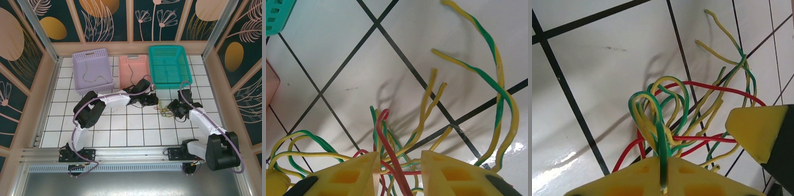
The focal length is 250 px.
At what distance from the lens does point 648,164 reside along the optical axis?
0.09m

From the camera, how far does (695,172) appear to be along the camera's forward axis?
0.260ft

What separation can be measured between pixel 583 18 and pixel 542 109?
2.15 inches

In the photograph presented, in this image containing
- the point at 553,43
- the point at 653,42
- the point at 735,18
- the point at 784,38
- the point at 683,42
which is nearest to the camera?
the point at 553,43

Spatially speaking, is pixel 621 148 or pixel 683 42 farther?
pixel 683 42

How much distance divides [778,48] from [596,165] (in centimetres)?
31.9

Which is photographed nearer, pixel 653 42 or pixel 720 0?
pixel 653 42

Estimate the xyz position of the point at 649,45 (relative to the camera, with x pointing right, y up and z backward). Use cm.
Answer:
(-1.0, 3.8, -17.3)

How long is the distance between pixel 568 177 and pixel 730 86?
0.611 feet

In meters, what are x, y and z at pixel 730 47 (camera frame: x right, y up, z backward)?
(0.071, 0.053, -0.255)

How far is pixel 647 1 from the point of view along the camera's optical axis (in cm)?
16.8

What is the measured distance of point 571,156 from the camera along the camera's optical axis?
0.14 metres

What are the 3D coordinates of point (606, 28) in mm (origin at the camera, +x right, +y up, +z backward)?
(-34, 42, -146)

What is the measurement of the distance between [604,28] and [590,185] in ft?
0.33

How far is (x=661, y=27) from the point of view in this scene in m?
0.18

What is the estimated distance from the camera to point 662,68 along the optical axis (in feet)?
0.61

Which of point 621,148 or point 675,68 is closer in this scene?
point 621,148

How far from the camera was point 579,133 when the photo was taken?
0.14m

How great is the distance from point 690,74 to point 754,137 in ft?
0.29

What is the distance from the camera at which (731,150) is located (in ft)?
0.84

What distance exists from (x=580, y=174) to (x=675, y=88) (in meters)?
0.09

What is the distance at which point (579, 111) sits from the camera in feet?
0.46

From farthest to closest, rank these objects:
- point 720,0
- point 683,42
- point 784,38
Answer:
point 784,38 > point 720,0 > point 683,42
